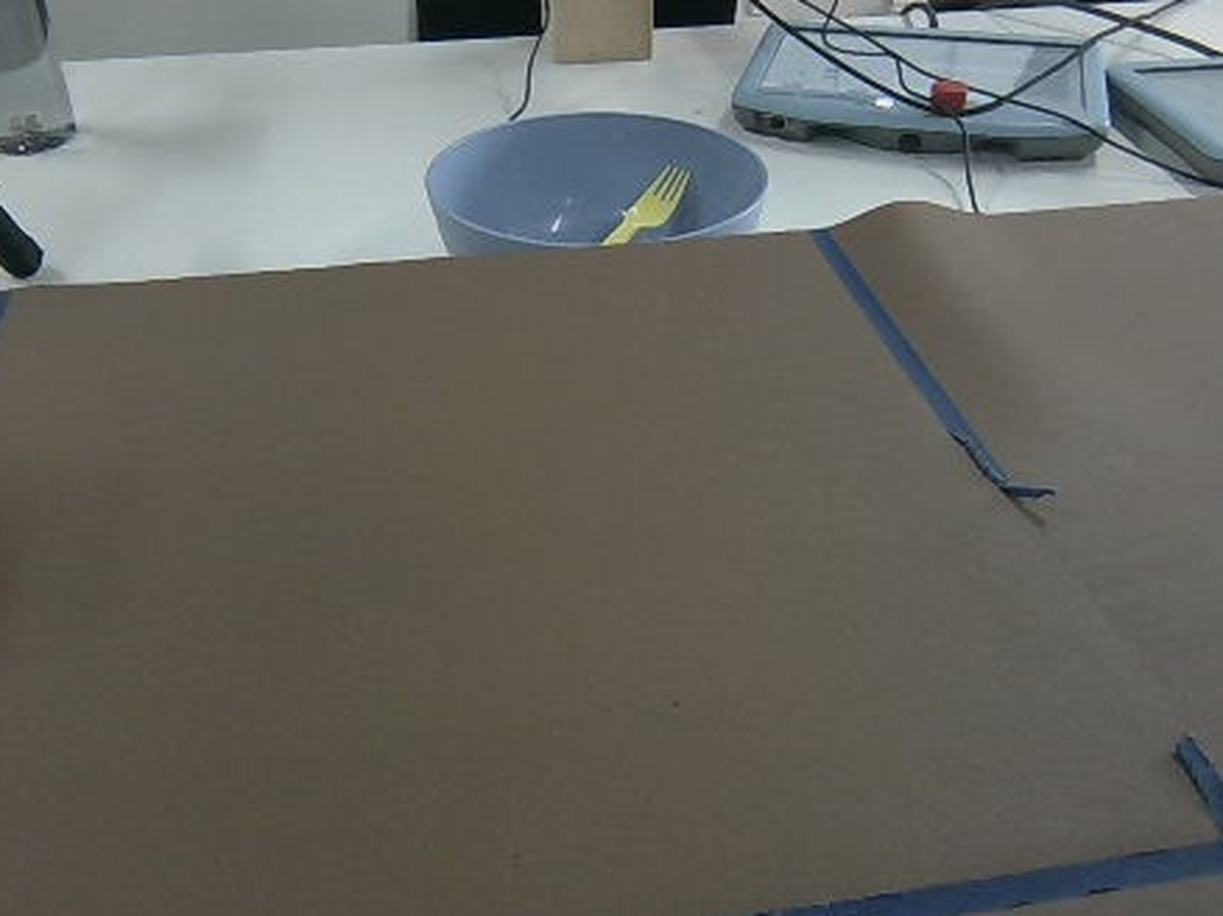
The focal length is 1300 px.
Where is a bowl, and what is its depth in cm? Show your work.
Pixel: (537, 182)
Opposite edges: (429, 193), (760, 164)
Size in the image = √((760 − 429)² + (193 − 164)²) = 332 px
True size ≈ 19.3 cm
Distance from the camera = focal length × true size / size in the image = 1300 × 19.3 / 332 = 75.6 cm
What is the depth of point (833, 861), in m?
0.35
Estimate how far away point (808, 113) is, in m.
1.02
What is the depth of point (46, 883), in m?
0.34
